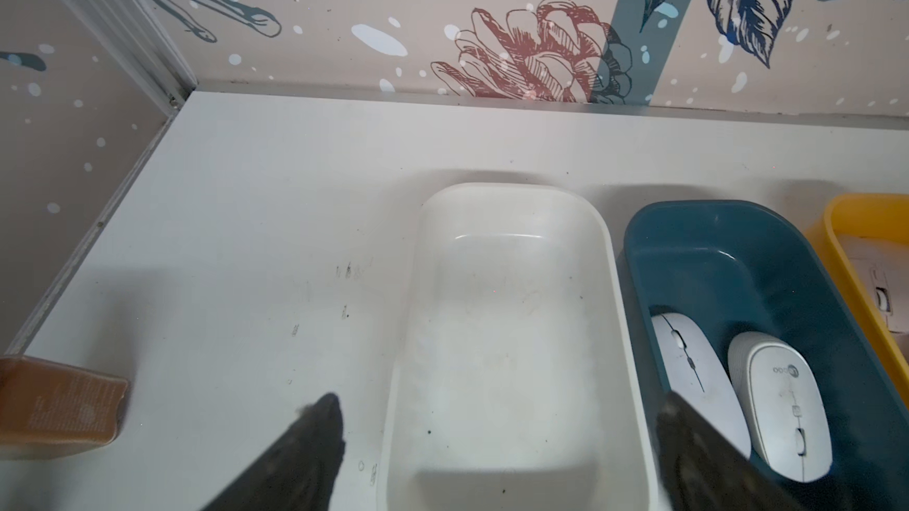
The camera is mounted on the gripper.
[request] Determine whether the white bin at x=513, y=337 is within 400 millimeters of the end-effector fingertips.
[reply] yep
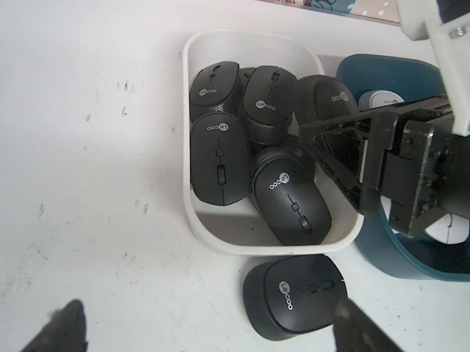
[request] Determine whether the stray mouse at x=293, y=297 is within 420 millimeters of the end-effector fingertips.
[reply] yep
